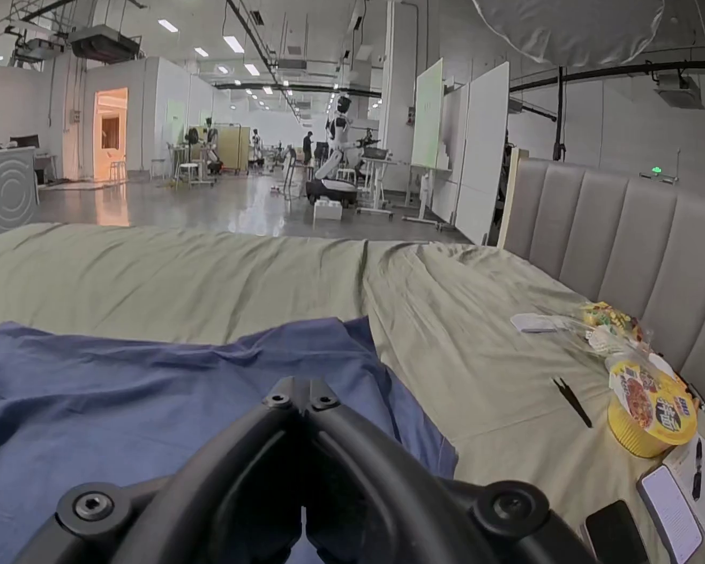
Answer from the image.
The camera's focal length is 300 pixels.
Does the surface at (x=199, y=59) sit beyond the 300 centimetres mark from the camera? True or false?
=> True
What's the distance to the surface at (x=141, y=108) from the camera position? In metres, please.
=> Around 4.946 metres
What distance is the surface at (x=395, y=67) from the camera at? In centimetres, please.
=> Around 492.4 centimetres
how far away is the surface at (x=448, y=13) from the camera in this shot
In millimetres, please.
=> Around 5034 millimetres
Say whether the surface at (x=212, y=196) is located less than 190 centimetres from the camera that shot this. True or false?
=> False
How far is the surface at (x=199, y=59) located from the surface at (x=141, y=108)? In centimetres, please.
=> Around 208.9 centimetres
